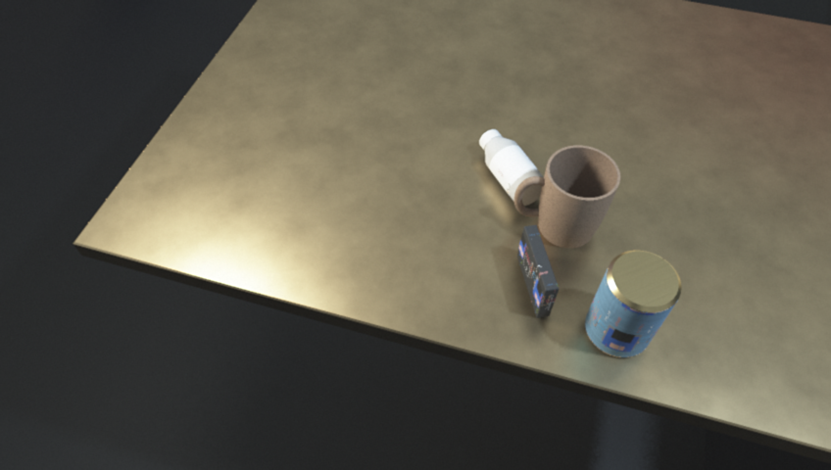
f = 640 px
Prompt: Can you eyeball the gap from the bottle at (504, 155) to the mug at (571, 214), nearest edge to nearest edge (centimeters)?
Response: 1.1

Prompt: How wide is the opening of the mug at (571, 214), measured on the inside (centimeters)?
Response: 7.8

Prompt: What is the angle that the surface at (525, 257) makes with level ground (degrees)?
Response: 90

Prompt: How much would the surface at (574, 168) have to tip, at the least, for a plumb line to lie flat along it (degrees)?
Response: 2

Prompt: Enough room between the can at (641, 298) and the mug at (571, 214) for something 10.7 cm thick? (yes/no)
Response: no

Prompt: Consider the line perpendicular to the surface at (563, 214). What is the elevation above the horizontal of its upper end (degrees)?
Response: 2

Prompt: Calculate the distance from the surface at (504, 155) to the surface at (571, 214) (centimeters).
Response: 13.8

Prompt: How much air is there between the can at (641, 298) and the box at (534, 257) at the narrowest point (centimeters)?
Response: 4.0

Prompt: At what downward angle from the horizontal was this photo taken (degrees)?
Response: 54

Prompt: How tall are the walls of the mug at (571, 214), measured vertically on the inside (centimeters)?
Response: 9.4

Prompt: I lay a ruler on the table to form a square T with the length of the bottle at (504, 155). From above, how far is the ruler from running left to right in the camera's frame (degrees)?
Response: 27

